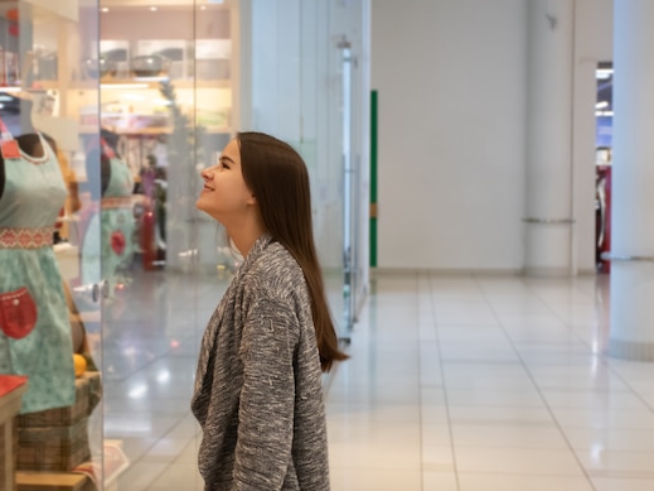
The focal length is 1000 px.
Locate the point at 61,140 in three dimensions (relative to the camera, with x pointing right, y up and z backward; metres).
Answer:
(-0.85, 0.34, -3.19)

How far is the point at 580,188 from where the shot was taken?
1394 cm

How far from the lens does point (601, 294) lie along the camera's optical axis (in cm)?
1150

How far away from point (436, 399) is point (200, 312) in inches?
101

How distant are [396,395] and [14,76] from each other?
3690 mm

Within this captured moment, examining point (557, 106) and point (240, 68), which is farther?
point (557, 106)

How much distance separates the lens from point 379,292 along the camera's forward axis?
11.9 meters

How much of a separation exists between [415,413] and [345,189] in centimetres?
355

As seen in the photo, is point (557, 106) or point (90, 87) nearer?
point (90, 87)

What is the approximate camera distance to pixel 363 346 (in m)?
7.82

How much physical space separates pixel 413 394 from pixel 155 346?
5.79 feet

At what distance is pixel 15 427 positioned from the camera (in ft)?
8.87

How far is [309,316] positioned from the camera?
1.71 meters

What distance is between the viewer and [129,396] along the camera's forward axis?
15.4 feet

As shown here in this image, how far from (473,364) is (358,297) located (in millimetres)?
3161

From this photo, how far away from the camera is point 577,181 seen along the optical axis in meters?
13.9

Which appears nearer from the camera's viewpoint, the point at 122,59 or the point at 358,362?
the point at 122,59

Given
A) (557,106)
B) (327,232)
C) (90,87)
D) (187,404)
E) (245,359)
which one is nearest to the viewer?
(245,359)

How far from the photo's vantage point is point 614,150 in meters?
7.32

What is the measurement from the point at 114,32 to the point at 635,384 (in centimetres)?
392

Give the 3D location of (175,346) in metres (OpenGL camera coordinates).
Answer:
(-0.67, -0.45, -4.45)

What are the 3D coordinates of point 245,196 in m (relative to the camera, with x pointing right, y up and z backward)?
(-0.15, 0.09, -1.77)

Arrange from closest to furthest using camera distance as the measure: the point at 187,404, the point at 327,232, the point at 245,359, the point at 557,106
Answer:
the point at 245,359 → the point at 187,404 → the point at 327,232 → the point at 557,106
